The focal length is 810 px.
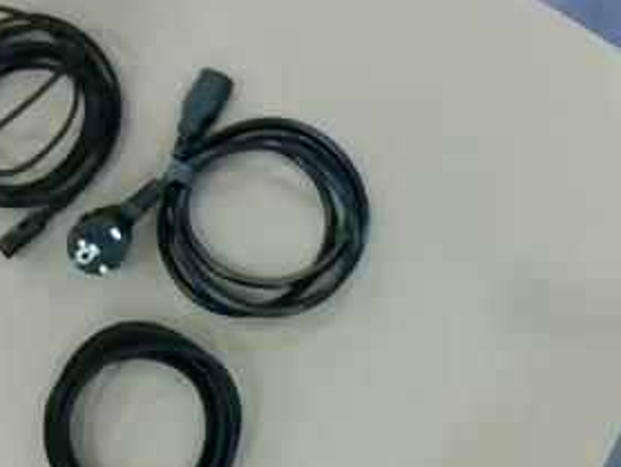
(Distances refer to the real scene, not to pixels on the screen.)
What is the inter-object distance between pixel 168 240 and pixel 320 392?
0.431 ft

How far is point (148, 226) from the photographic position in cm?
50.0

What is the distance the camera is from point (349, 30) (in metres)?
0.532

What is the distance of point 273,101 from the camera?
519 mm

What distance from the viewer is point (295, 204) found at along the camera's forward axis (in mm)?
508

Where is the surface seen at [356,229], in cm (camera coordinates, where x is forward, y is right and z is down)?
(48.9, 2.8, -0.3)

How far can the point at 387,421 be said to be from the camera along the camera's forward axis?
0.485 meters

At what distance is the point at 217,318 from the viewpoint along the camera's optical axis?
19.35 inches

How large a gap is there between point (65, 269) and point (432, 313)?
0.757 feet

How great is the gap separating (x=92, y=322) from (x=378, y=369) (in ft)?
0.587

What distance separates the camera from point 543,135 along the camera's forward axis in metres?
0.526

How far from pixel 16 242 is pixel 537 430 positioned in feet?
1.136

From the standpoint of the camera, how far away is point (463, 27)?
537 millimetres

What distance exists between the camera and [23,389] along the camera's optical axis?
0.478 m

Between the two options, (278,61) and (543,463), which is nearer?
(543,463)

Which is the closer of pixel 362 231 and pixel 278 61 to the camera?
pixel 362 231

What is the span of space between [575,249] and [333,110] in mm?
181

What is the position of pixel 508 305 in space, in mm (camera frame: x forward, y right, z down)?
(502, 125, 44)

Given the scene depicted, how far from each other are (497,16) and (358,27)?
0.097 metres

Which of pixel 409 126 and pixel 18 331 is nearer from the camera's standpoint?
pixel 18 331

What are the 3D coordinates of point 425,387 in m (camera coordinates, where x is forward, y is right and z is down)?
(0.490, 0.071, 0.094)
